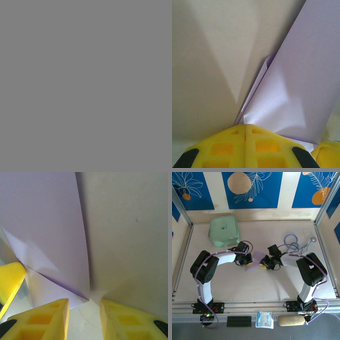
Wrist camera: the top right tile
**How far are the fingers' ends from the paper at column 311, row 72? Tell me briefly.**
Something like 66 mm.

